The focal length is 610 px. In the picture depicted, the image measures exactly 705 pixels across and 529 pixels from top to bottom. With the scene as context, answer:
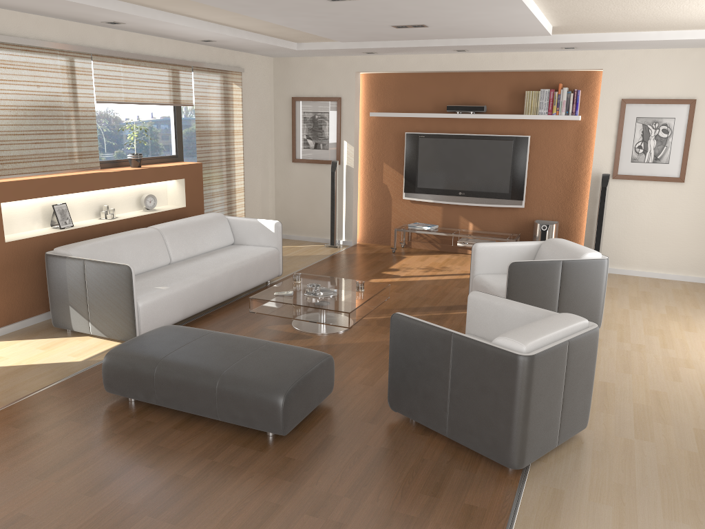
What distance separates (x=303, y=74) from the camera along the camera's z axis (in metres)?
8.24

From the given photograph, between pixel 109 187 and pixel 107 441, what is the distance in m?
3.12

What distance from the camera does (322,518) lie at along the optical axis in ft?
8.99

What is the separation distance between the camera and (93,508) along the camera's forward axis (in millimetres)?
2777

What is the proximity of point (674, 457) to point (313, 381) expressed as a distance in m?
2.01

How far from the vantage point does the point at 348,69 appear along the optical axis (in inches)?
314

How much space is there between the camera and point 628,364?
4.52m

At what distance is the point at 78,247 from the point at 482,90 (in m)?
5.11

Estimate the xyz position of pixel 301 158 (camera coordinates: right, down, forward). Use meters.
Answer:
(-0.72, -1.48, 8.51)

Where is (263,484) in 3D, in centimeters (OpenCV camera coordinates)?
(-44, 107, 298)

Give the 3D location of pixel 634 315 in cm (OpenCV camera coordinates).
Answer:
(261, 48, 566)

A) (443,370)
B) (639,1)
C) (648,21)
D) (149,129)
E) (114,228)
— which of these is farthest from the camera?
(149,129)

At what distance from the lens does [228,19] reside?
5.60m

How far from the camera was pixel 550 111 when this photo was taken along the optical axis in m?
7.19

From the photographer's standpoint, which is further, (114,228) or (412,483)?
(114,228)

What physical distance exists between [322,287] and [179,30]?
283 cm

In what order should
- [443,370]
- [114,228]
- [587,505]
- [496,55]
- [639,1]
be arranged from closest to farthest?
[587,505] → [443,370] → [639,1] → [114,228] → [496,55]

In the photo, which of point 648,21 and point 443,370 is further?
point 648,21

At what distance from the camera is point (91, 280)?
184 inches

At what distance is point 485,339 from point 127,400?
230 centimetres

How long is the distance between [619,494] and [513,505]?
21.6 inches

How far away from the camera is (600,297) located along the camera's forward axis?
5049 mm

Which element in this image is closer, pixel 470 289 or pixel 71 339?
pixel 71 339
